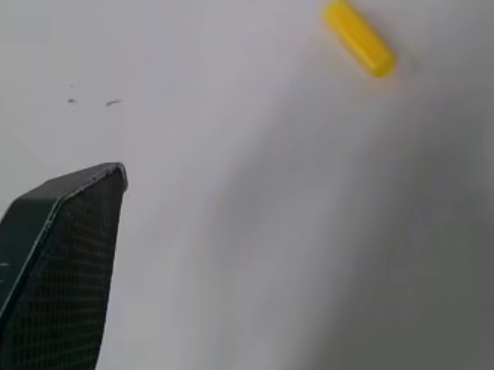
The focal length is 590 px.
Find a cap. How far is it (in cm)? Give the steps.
Position in the image: (357, 36)
Edge pixels: (328, 3), (390, 72)
Apparent size = √((390 - 328)² + (72 - 3)²) = 93 px
Actual size ≈ 3.5 cm
Distance from the camera = focal length · actual size / apparent size = 590 · 3.5 / 93 = 22.2 cm
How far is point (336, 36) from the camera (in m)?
0.22
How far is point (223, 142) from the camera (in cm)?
20.8
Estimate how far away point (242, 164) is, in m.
0.20
